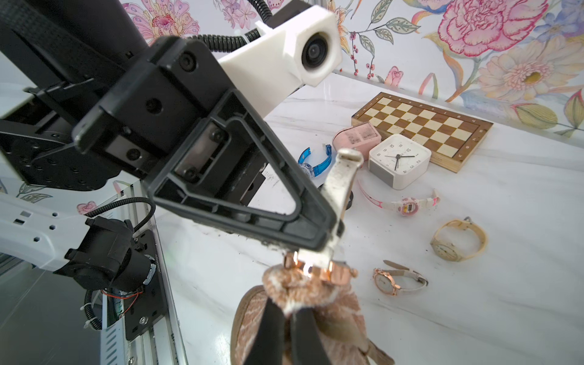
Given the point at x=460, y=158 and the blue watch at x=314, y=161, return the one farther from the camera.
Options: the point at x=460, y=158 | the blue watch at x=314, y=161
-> the blue watch at x=314, y=161
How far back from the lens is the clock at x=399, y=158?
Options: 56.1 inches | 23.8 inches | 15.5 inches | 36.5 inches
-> 15.5 inches
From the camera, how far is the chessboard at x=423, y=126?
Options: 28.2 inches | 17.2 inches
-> 17.2 inches
